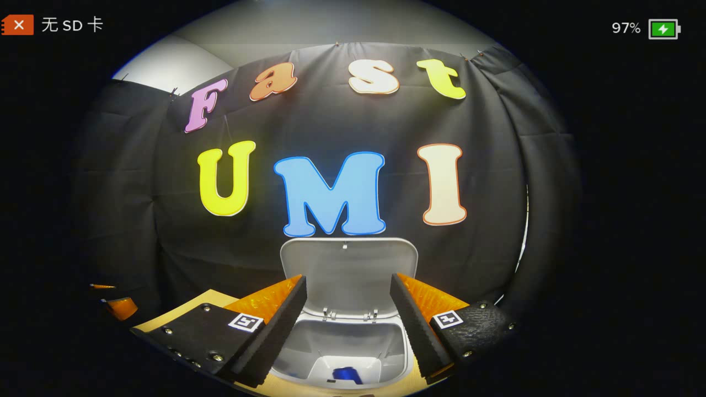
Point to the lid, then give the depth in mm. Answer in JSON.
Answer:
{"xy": [348, 276], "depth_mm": 231}

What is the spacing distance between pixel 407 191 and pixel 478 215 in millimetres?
288

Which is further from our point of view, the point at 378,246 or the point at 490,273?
the point at 490,273

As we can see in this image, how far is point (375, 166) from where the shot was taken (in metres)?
0.507

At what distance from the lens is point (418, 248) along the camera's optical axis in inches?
20.68

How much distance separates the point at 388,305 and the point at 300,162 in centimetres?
48.0

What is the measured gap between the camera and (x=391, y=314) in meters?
0.243

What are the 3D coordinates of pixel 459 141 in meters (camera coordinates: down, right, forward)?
(-0.237, 0.371, 0.484)

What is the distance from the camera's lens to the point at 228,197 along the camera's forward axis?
0.522m

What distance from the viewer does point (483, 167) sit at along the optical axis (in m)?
0.484

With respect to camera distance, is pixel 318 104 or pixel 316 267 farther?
pixel 318 104

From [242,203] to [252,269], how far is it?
29.3cm

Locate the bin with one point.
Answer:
(342,353)

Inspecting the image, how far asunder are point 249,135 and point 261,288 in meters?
0.662

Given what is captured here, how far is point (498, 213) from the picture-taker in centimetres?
48.4

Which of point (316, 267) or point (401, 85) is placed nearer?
point (316, 267)

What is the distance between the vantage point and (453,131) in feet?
1.584

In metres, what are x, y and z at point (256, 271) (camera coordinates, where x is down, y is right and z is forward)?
(0.295, -0.358, 0.558)

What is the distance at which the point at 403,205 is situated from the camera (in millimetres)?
515
